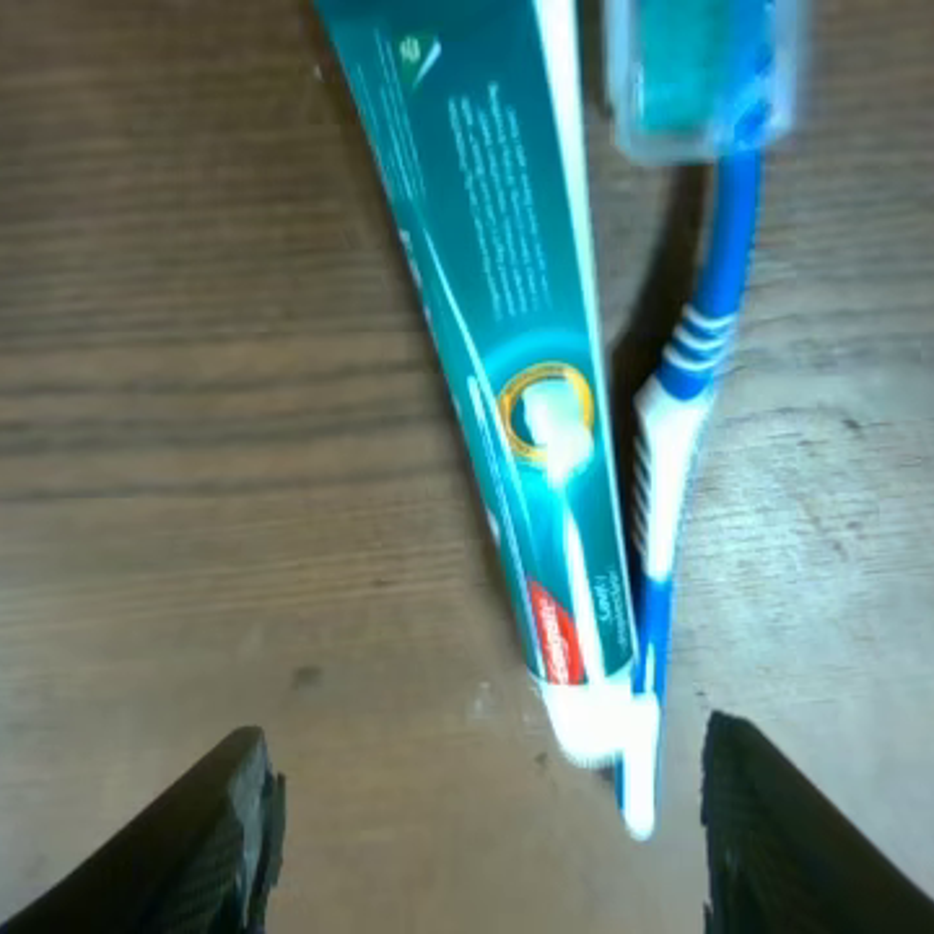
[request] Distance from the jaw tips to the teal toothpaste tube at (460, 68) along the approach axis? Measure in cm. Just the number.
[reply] 4.4
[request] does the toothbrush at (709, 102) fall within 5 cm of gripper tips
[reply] No
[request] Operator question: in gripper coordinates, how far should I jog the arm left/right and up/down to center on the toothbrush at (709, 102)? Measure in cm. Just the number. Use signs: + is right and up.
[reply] (3.2, 6.9)
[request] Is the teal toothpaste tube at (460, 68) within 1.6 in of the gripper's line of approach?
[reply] No
